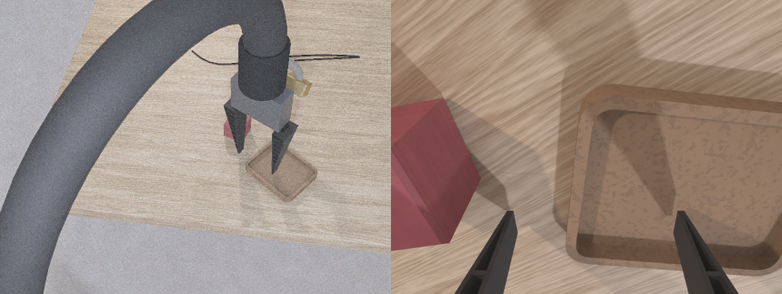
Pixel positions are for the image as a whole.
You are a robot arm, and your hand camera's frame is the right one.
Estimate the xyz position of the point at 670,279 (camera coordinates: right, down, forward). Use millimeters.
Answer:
(45, 70, 159)

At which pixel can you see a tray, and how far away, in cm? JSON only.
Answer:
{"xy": [675, 177], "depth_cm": 12.0}

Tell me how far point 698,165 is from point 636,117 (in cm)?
3.3

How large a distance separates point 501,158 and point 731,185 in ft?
0.308

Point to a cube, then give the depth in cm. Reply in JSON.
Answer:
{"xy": [428, 175], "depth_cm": 8.9}

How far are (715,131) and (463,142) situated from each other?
0.094 metres

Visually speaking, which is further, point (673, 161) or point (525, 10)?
point (673, 161)

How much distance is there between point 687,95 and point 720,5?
0.028m

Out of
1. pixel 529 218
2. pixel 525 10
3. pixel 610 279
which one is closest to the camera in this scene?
pixel 525 10

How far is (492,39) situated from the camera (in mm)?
95

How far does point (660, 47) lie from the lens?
0.316ft

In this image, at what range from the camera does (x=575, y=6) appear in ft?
0.295

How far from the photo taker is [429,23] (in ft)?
0.304

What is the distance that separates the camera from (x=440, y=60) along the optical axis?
98 mm

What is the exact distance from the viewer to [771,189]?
123mm

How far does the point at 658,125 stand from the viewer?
0.353 ft

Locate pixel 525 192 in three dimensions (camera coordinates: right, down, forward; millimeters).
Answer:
(-26, 19, 128)

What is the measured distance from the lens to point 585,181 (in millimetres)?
121

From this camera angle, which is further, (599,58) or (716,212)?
(716,212)
